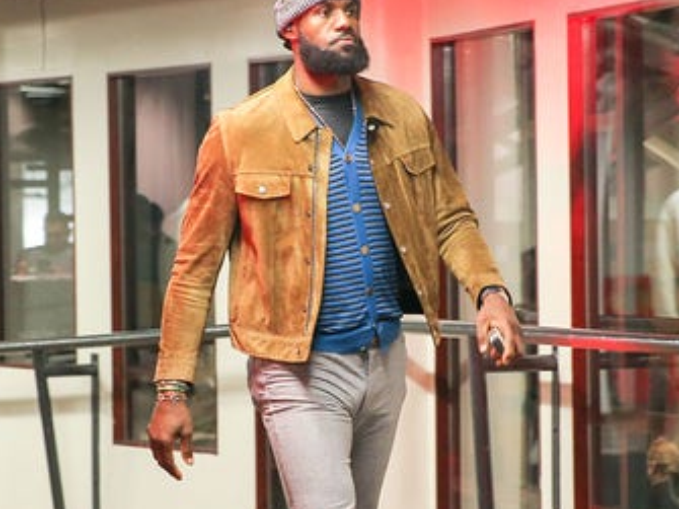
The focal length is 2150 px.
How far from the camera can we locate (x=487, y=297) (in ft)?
15.4

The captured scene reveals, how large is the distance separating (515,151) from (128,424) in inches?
127

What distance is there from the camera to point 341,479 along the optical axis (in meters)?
4.64

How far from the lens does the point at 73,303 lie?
10.7m

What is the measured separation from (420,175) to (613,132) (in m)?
2.50

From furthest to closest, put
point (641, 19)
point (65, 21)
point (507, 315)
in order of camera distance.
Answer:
point (65, 21)
point (641, 19)
point (507, 315)

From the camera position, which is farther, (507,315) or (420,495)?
(420,495)

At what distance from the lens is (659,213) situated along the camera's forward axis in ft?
23.1

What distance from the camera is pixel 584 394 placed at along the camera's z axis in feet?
23.9

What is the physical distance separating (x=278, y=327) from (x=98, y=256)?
5.80 m

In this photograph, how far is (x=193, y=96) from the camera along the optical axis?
32.2 ft

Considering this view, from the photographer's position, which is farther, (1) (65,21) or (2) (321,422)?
(1) (65,21)

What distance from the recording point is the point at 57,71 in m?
10.5

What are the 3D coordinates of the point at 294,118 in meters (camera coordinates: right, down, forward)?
(-0.10, -0.30, 4.77)

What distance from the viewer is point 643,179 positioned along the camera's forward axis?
7101 mm

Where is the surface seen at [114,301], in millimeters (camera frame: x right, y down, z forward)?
(-1079, 224, 10312)

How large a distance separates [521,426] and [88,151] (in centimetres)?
340

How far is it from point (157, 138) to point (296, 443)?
556 cm

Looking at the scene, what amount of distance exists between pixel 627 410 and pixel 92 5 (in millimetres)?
4106

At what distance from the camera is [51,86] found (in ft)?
34.9

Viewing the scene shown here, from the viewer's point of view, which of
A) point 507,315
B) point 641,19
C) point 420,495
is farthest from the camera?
point 420,495

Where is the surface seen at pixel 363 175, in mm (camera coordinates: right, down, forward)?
(54, -175, 4760)

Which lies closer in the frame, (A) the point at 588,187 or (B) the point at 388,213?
(B) the point at 388,213
